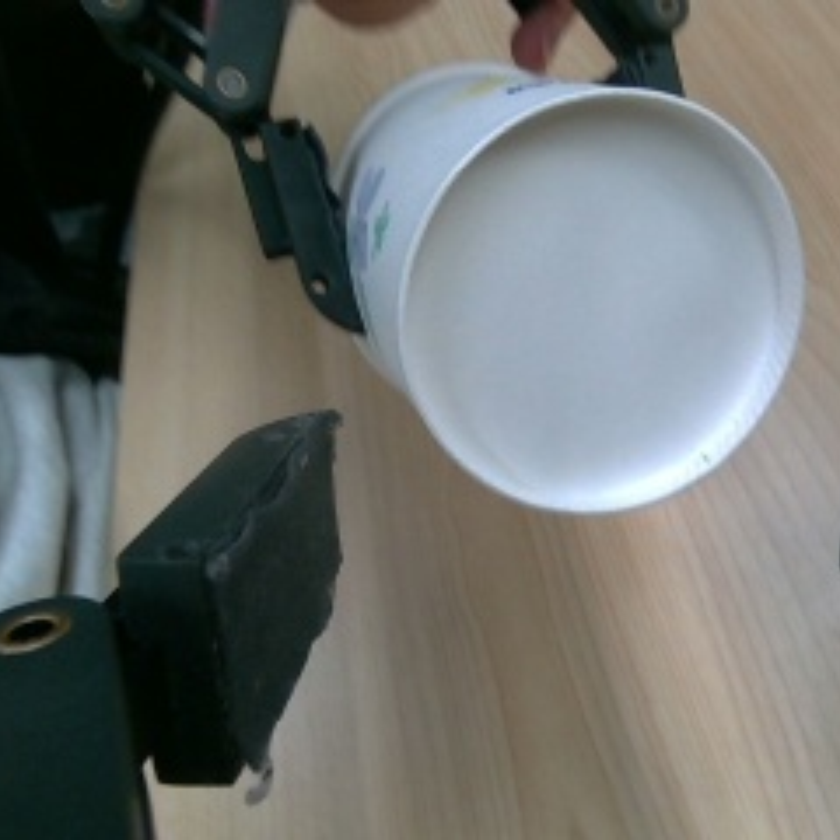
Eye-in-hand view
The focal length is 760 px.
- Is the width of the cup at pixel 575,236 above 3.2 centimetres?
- yes
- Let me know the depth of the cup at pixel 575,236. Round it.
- 12 centimetres
